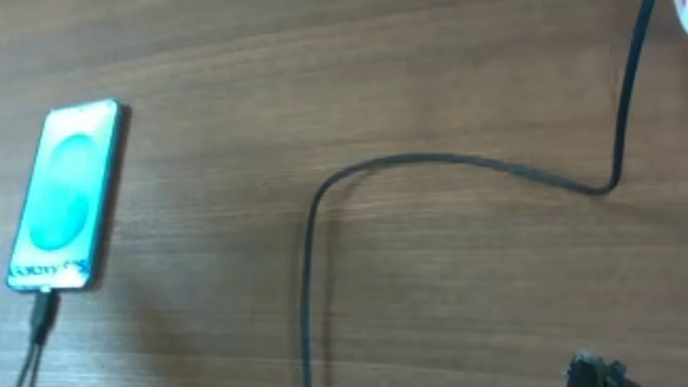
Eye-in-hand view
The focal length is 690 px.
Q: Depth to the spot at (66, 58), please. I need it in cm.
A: Depth: 54.6 cm.
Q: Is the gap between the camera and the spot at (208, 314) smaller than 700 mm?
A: yep
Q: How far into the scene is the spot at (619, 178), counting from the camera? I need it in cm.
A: I'd estimate 39.3 cm.
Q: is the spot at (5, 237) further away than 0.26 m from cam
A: yep
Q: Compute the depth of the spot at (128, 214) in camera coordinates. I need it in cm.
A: Looks like 45.9 cm.
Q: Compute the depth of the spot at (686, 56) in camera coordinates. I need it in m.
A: About 0.417 m.
